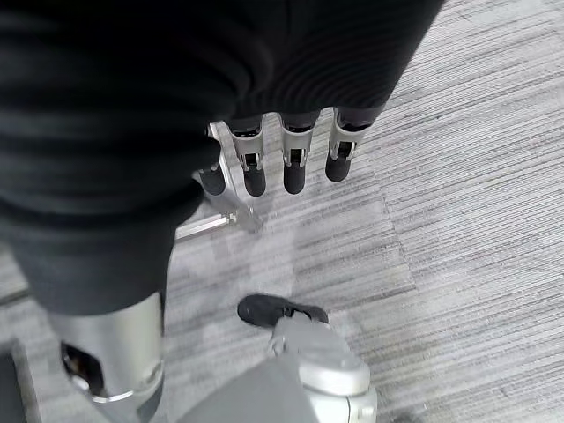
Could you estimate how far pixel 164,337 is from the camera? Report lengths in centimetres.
64.0 centimetres.

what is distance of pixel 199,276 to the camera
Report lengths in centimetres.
62.9 centimetres.

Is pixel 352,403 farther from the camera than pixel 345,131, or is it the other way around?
Pixel 352,403.

